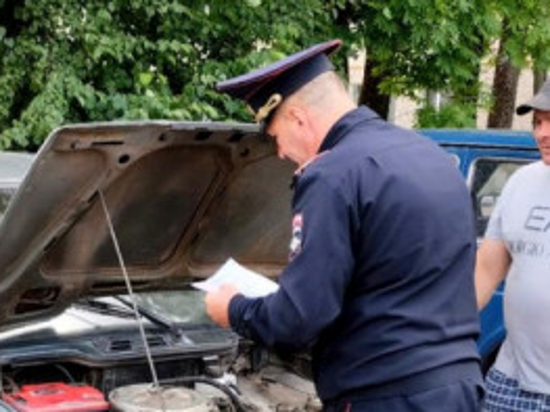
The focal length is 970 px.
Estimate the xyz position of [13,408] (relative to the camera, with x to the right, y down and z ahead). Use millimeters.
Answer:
(-815, 631, 2935)

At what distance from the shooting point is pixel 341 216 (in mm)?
2466

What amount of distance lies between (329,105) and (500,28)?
22.0 ft

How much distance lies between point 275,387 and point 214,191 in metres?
0.84

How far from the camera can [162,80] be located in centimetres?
709

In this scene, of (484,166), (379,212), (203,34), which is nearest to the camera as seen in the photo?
(379,212)

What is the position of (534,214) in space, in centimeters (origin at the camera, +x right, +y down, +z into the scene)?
(90, 3, 347)

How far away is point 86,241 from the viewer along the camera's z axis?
3.44m

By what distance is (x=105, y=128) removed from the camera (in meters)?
2.92

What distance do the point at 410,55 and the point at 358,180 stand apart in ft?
22.6

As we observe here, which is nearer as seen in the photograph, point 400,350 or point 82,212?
point 400,350

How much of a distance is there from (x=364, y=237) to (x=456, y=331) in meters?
0.38

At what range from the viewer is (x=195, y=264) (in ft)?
13.1

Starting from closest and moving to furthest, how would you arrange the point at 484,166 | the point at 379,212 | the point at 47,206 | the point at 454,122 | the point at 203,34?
the point at 379,212 < the point at 47,206 < the point at 484,166 < the point at 203,34 < the point at 454,122

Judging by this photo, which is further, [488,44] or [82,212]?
[488,44]

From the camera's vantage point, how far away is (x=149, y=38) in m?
7.32

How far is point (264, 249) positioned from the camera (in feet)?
13.6

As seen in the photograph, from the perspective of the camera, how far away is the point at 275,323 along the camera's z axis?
2.47 m

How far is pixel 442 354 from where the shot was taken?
8.40 feet

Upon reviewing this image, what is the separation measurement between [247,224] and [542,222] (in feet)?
3.87

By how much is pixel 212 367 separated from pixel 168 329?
0.75 ft

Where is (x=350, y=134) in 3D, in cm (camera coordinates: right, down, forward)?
(20, -19, 261)

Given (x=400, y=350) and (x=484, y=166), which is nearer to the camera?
(x=400, y=350)
